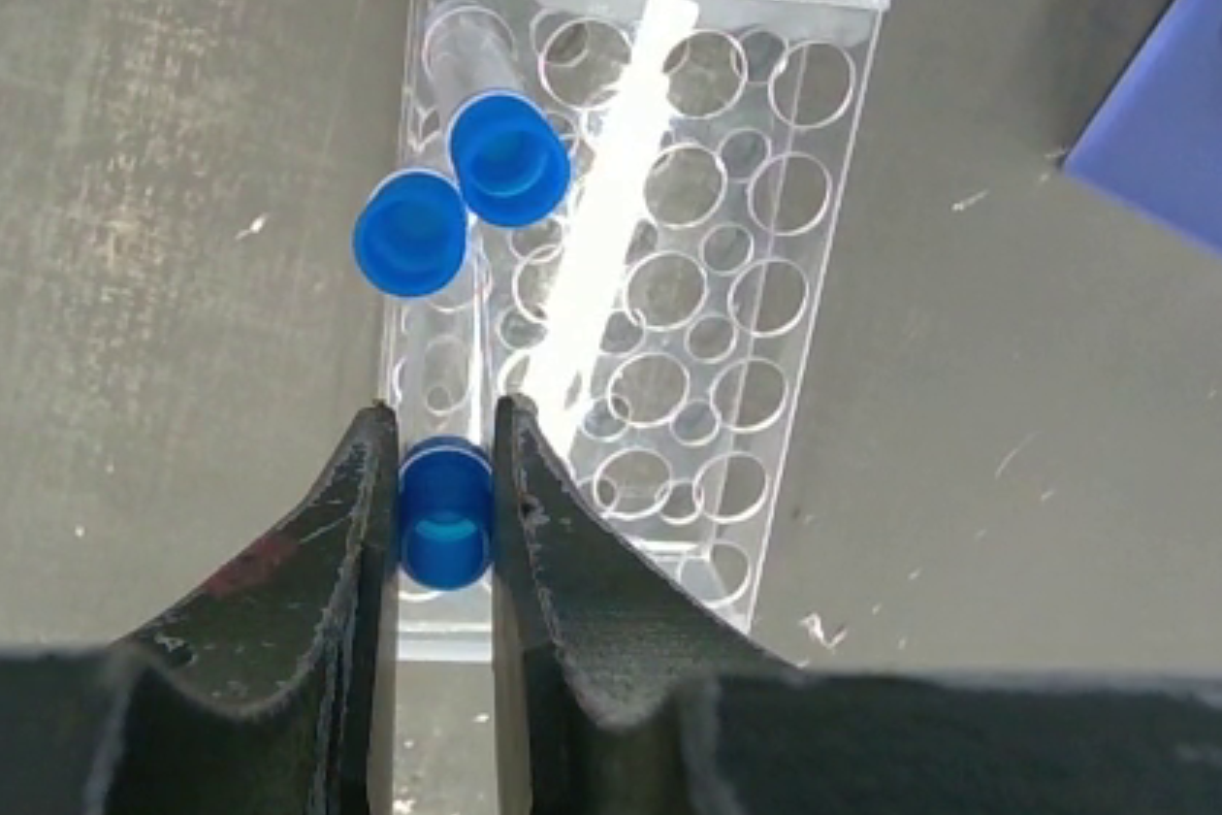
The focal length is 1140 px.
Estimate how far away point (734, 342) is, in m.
0.24
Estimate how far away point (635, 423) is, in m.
0.24
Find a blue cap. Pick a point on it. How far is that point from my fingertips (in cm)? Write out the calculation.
Where the fingertips would meet: pixel (454, 435), depth ≈ 14.9 cm
Blue cap: pixel (446, 502), depth ≈ 13.0 cm
Forward = object depth - fingertip depth = 13.0 - 14.9 = -1.9 cm
Right of the fingertips ≈ 0.0 cm
Down from the fingertips ≈ 0.5 cm
Distance = √(forward² + right² + down²) = √((-1.9)² + 0.0² + 0.5²) = 2.0 cm
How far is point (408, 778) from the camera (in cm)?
27.1
